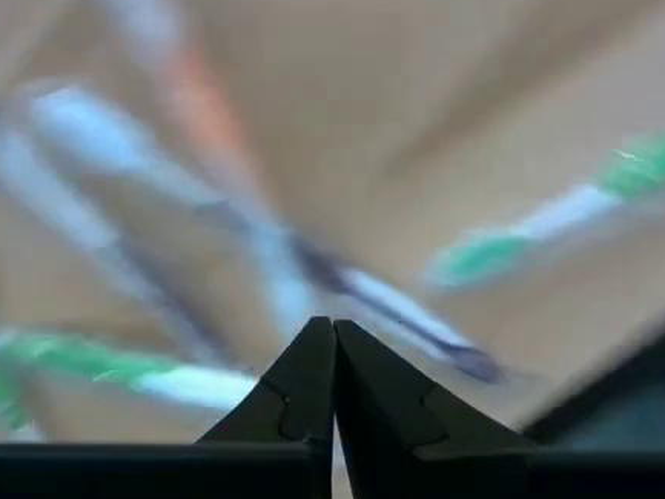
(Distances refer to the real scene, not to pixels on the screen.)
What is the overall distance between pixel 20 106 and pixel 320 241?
0.320 ft

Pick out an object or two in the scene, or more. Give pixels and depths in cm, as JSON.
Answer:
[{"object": "toothbrushes", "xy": [171, 384], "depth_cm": 16.9}]

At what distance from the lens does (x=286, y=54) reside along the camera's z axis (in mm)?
147

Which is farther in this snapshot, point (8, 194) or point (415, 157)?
point (415, 157)

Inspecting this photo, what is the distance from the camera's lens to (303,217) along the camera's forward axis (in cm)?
16.3

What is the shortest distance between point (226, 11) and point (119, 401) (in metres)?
0.133

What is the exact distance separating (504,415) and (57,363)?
17.6cm

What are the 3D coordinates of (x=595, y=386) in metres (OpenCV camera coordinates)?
(0.109, 0.057, 0.218)

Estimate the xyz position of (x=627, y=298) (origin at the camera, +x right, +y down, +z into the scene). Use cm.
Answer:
(11.4, 1.9, 20.5)

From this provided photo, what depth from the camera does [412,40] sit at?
6.04 inches

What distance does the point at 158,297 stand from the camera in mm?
155

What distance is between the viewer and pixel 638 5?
0.164 metres

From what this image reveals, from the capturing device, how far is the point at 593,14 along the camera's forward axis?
16.2 centimetres

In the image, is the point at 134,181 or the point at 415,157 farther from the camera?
the point at 415,157

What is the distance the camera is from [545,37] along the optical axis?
162 millimetres

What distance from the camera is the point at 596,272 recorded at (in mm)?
197

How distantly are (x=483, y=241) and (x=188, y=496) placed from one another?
16.0cm

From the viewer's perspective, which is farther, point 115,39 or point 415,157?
point 415,157
